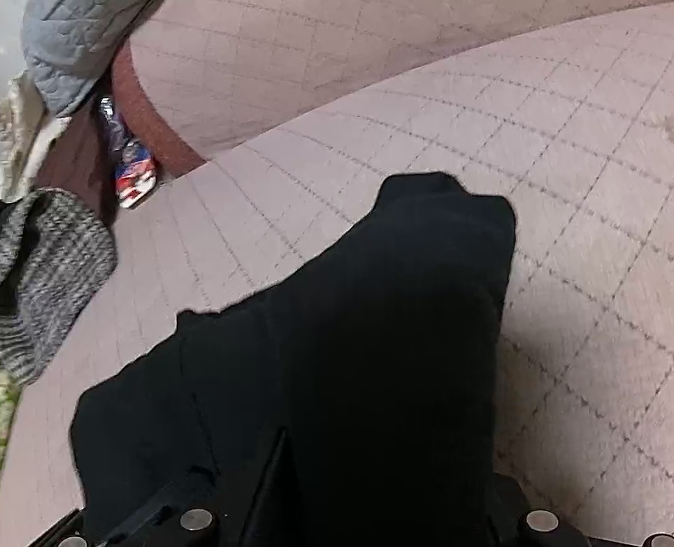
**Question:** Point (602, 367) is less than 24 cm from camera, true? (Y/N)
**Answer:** Y

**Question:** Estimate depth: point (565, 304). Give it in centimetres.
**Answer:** 15.1

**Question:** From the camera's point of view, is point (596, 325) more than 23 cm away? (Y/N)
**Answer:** N

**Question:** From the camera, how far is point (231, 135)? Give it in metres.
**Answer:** 0.447

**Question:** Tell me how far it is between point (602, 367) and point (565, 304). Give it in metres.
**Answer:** 0.030

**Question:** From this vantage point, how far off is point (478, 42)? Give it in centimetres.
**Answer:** 31.2

